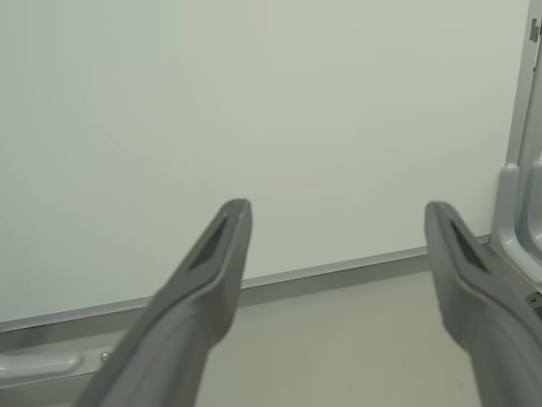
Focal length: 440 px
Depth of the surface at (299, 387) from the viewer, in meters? 0.667 meters
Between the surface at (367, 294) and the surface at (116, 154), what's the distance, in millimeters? 506 millimeters
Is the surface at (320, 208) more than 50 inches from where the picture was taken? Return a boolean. False
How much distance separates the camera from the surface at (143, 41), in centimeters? 59.0 centimeters
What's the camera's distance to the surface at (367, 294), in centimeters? 82.7 centimeters
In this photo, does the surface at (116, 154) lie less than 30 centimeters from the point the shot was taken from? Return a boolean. False
